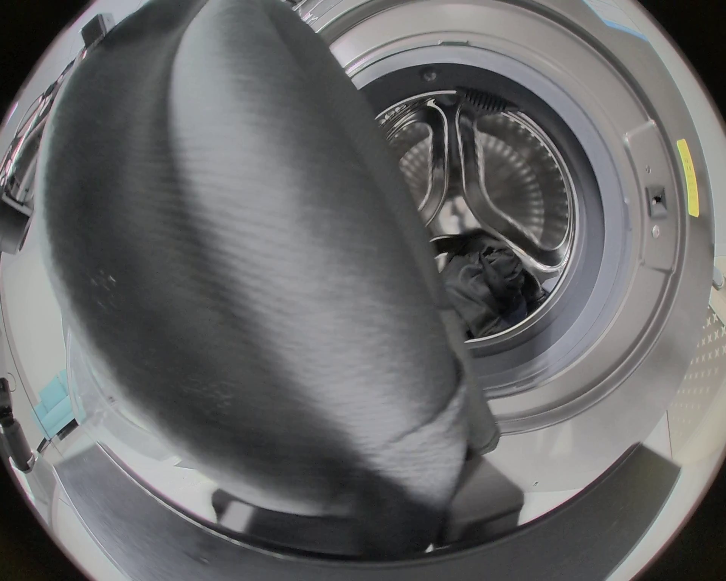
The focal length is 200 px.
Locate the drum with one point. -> (491, 218)
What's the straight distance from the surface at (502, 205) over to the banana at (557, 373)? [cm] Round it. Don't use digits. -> not in view
